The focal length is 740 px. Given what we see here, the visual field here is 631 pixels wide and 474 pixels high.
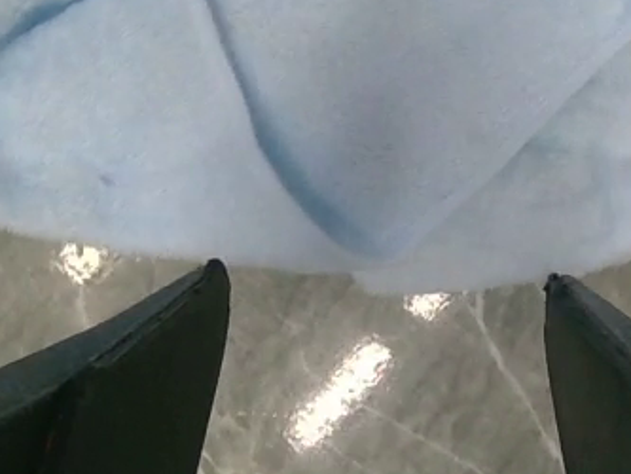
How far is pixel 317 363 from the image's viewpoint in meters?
0.309

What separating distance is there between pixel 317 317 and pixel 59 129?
122 millimetres

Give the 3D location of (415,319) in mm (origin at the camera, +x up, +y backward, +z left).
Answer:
(-34, -306, -42)

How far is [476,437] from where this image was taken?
0.317m

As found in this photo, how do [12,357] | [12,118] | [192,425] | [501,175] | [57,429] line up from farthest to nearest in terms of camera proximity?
1. [12,357]
2. [501,175]
3. [12,118]
4. [192,425]
5. [57,429]

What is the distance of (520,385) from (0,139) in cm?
21.9

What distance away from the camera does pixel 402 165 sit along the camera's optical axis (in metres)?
0.251

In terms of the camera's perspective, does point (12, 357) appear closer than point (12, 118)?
No

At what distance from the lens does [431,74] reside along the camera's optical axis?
257mm

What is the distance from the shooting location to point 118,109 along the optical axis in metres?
0.243

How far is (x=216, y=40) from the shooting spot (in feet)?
0.799

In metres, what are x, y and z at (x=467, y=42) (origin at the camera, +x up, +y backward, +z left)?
(0.070, -0.260, -0.055)

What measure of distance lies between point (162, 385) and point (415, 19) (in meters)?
0.183

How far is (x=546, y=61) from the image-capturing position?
0.263 m

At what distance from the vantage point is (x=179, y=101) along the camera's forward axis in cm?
24.4

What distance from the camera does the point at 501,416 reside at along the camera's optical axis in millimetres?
316

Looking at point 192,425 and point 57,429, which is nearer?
point 57,429

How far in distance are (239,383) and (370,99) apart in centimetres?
13.0

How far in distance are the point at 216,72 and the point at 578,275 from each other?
0.522 ft

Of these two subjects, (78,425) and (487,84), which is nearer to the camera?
(78,425)

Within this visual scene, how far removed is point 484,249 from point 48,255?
0.550ft

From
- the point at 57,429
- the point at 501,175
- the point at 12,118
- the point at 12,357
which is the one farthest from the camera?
the point at 12,357

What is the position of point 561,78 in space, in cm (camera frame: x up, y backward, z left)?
(5.9, -26.4, -9.2)
